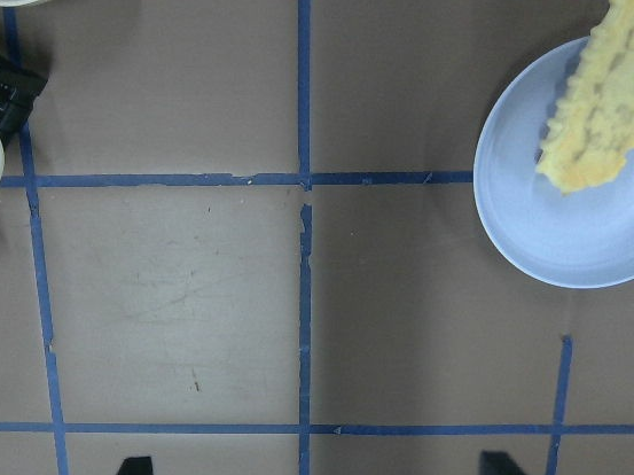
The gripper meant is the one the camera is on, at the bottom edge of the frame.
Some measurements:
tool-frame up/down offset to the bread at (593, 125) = 6 inches up.
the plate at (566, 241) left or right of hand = Right.
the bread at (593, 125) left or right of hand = Right.
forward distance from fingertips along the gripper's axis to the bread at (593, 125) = 11 inches.
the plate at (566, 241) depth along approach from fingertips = 12 inches.
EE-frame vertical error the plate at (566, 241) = 2 inches up.
